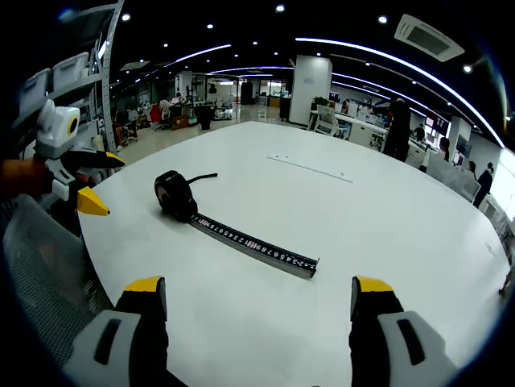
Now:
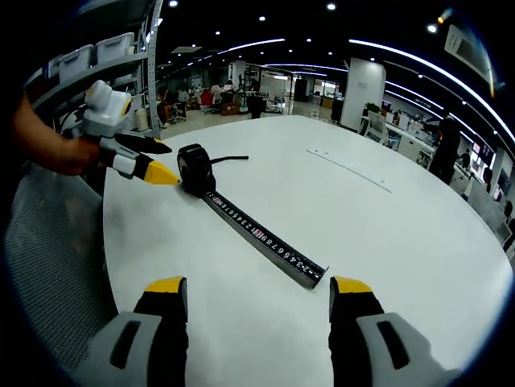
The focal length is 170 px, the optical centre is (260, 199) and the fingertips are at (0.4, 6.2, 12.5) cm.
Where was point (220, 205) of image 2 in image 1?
[208, 226]
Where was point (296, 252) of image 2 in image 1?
[289, 252]
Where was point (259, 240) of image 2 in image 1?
[255, 250]
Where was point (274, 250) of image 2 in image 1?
[271, 255]
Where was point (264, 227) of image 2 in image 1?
[256, 238]
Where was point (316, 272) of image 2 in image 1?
[310, 264]
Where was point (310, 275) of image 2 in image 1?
[306, 268]
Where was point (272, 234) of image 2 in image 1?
[265, 242]
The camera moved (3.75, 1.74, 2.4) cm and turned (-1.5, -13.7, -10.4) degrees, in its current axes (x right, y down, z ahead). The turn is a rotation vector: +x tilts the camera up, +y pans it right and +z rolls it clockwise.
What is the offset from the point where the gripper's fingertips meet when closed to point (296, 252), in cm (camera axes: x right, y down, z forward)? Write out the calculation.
In image 1: (289, 252)
Lens distortion: small
Without the rotation = (289, 252) rotated by (1.5, 13.7, 10.4) degrees = (322, 259)
Disparity in x = 322 − 296 = 26 px
Pixels from centre = 322 − 260 = 62 px
Depth = (focal length × move right − pixels from centre × move ahead) / disparity = (170 × 3.75 − 62 × 2.4) / 26 = (637.5 − 148.8) / 26 = 488.7 / 26 = 18.8 cm
Right of the camera ≈ 4.1 cm
Down from the camera ≈ 6.2 cm
From the fingertips = (right, down, depth) − fingertips = (4.1, 6.2, 18.8) − (0.4, 6.2, 12.5) = (3.7, 0.0, 6.3) cm
Would the fingertips close on that exact spot? no
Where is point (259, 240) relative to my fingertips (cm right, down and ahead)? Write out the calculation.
In image 1: (255, 250)
Lens distortion: small
Without the rotation = (255, 250) rotated by (1.5, 13.7, 10.4) degrees = (287, 248)
Disparity in x = 287 − 259 = 28 px
Pixels from centre = 287 − 260 = 27 px
Depth = (focal length × move right − pixels from centre × move ahead) / disparity = (170 × 3.75 − 27 × 2.4) / 28 = (637.5 − 64.8) / 28 = 572.7 / 28 = 20.5 cm
Right of the camera ≈ -0.2 cm
Down from the camera ≈ 5.1 cm
From the fingertips = (right, down, depth) − fingertips = (-0.2, 5.1, 20.5) − (0.4, 6.2, 12.5) = (-0.6, -1.1, 8.0) cm
Would the fingertips close on that exact spot? no
